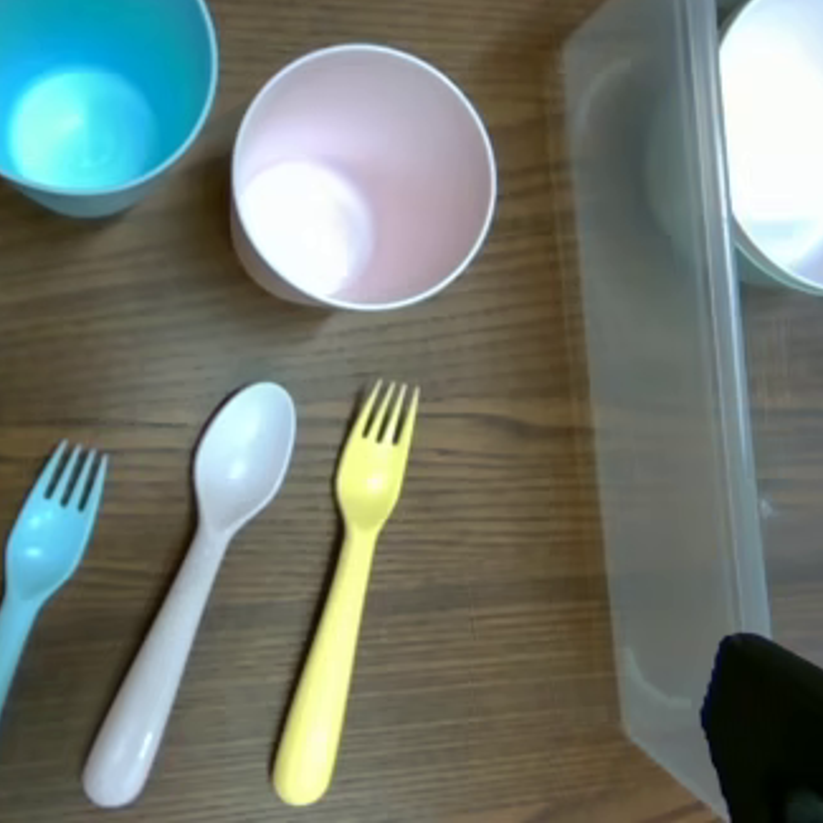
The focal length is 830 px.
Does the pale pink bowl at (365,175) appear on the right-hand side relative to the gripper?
Yes.
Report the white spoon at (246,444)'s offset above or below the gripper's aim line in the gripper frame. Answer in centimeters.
Down 8.3 cm.
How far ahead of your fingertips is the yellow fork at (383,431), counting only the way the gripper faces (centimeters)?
About 20.5 cm.
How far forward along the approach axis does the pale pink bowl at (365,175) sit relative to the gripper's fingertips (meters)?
About 0.230 m.
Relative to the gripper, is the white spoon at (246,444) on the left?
Yes.
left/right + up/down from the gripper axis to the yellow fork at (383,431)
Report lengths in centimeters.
Right 2.9 cm; down 9.0 cm.
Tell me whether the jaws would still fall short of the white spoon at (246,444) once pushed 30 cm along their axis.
No.
